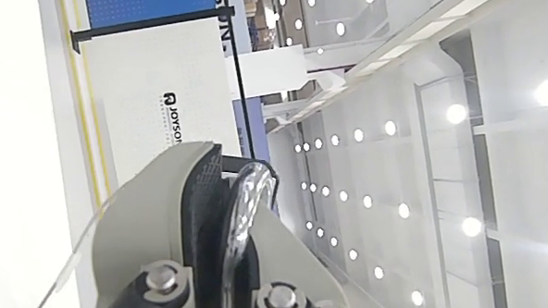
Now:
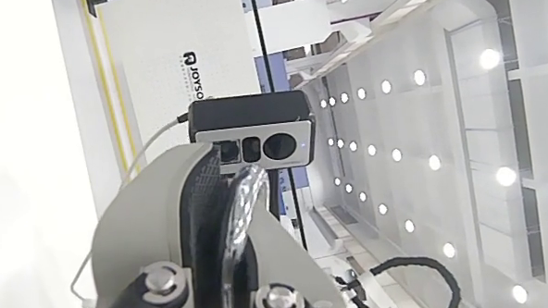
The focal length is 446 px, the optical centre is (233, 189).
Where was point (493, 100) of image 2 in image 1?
[460, 153]
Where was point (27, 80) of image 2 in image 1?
[16, 117]
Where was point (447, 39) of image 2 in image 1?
[417, 93]
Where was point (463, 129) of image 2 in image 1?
[431, 179]
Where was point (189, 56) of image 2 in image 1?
[169, 97]
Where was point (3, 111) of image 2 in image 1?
out of view
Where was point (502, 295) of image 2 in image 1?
out of view
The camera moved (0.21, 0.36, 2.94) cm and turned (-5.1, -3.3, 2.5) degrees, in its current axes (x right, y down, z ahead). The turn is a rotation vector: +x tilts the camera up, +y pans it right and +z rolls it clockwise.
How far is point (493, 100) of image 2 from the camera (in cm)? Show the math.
Same point in image 1: (460, 153)
Lens distortion: small
Corrected for the turn = (460, 153) rotated by (5.1, 3.3, -2.5) degrees = (494, 100)
Disparity in x = 494 - 493 = 1 px, too small to triangulate
Depth by eye ≈ 497.0 cm
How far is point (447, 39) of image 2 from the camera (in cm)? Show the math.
Same point in image 1: (417, 93)
Lens distortion: small
Corrected for the turn = (417, 93) rotated by (5.1, 3.3, -2.5) degrees = (447, 38)
Disparity in y = 38 - 39 = -1 px, too small to triangulate
Depth by eye ≈ 536.7 cm
